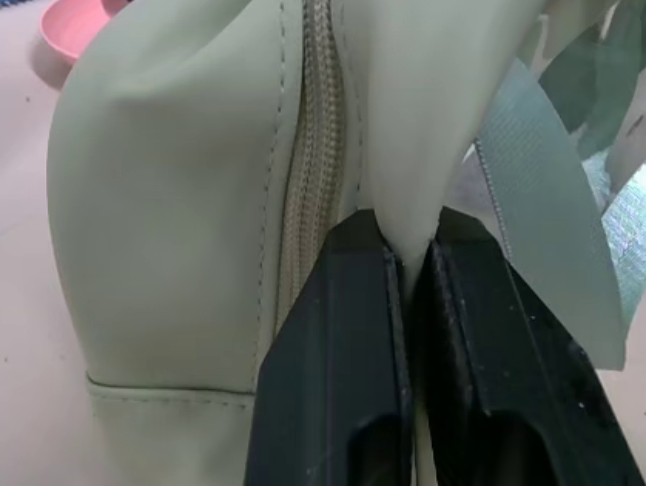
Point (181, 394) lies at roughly 13.3 centimeters from the camera.
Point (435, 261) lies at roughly 7.4 centimeters from the camera.
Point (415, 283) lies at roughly 8.2 centimeters from the camera.
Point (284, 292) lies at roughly 11.3 centimeters from the camera.
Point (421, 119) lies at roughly 8.2 centimeters from the camera.
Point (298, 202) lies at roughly 10.7 centimeters from the camera.
